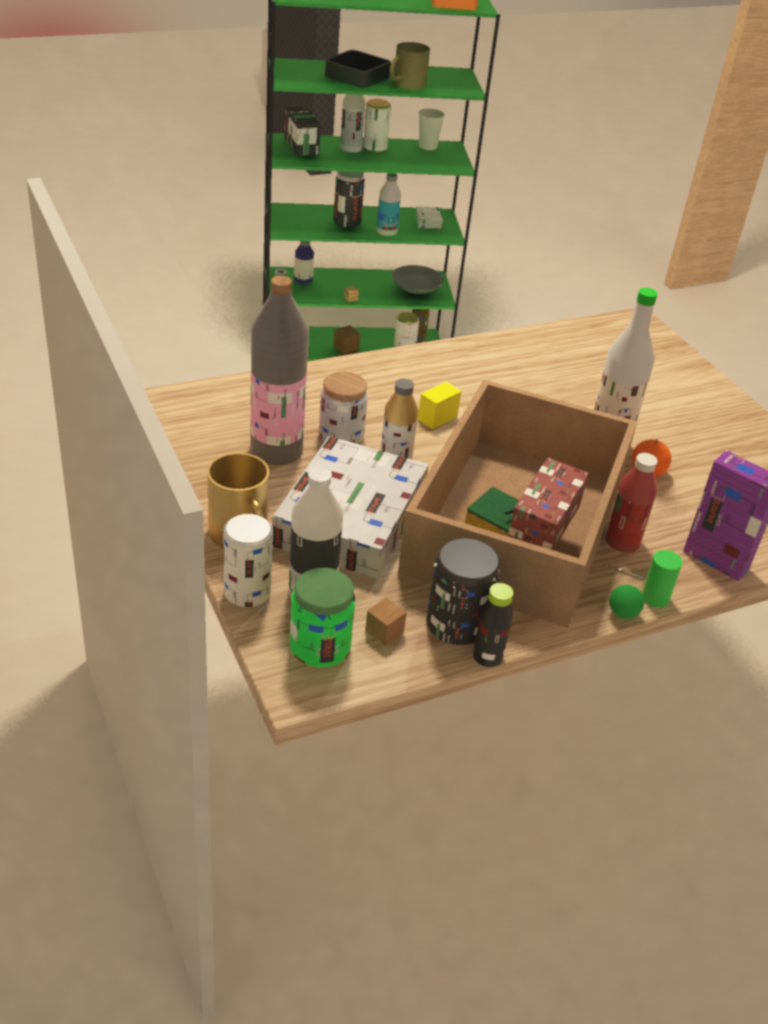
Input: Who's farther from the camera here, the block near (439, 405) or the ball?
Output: I'd go with the block.
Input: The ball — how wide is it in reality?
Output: About 0.05 m, judging by the image.
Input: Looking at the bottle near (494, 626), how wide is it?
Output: My estimate is 0.04 m.
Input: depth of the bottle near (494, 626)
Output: About 1.47 m from the camera.
